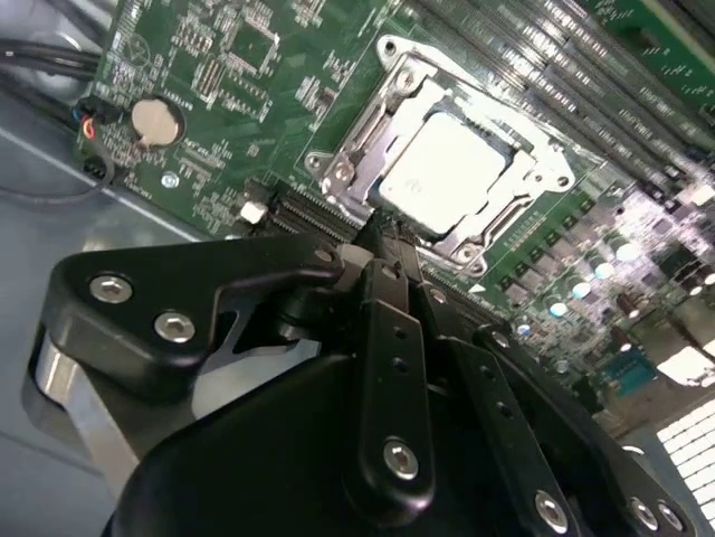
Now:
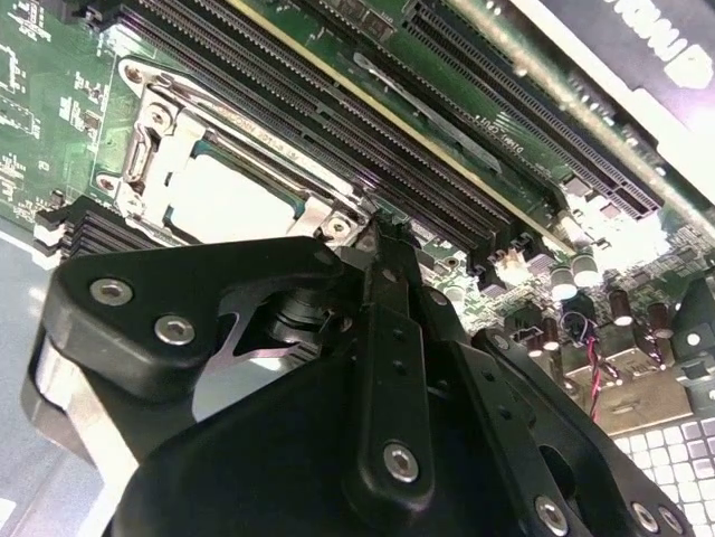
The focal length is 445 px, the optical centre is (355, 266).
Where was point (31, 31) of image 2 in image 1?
[306, 18]
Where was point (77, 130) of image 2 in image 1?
[306, 109]
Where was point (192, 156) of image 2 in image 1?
[425, 118]
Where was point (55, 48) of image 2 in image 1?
[320, 32]
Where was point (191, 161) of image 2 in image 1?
[423, 123]
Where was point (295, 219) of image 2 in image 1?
[500, 175]
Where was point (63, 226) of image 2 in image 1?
[265, 206]
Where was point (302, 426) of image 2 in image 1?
on the gripper
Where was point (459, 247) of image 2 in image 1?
[640, 187]
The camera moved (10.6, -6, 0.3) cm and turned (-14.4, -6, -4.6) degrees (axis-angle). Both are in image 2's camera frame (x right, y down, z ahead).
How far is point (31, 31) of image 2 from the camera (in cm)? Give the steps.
Match in image 1: (306, 18)
Lens distortion: small
Corrected for the turn = (306, 18) rotated by (14.4, 6, 4.6) degrees = (377, -157)
Parallax in x = 377 - 31 = 346 px
Pixels from centre = 377 - 355 = 22 px
Depth = (focal length * move right - pixels from centre * move ahead) / parallax = (445 * 10.6 - 22 * 0.3) / 346 = (4717 - 6.6) / 346 = 4710.4 / 346 = 13.6 cm
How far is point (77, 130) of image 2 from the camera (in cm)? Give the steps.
Match in image 1: (306, 109)
Lens distortion: small
Corrected for the turn = (306, 109) rotated by (14.4, 6, 4.6) degrees = (369, -33)
Parallax in x = 369 - 77 = 292 px
Pixels from centre = 369 - 355 = 14 px
Depth = (focal length * move right - pixels from centre * move ahead) / parallax = (445 * 10.6 - 14 * 0.3) / 292 = (4717 - 4.2) / 292 = 4712.8 / 292 = 16.1 cm
